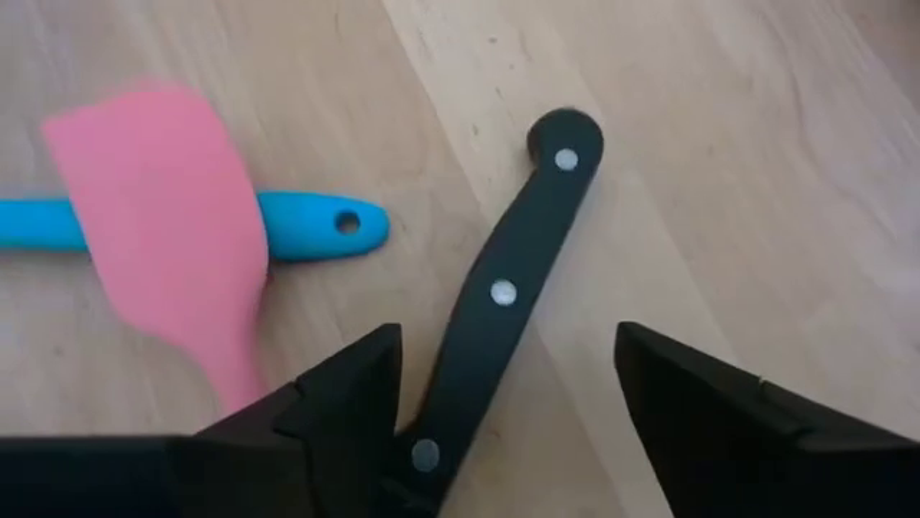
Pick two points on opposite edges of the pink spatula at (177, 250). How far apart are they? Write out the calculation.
Real size ≈ 3.7 cm
Edges: (101, 280), (261, 218)
Size in the image = √((261 - 101)² + (280 - 218)²) = 172 px
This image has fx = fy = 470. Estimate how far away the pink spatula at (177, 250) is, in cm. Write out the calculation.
Depth = focal length · real size / size in the image = 470 · 3.7 / 172 = 10.1 cm
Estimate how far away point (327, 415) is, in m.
0.064
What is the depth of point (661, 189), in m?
0.135
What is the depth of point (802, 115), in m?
0.144
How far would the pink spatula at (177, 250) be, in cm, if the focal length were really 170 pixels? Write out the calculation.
Depth = focal length · real size / size in the image = 170 · 3.7 / 172 = 3.7 cm
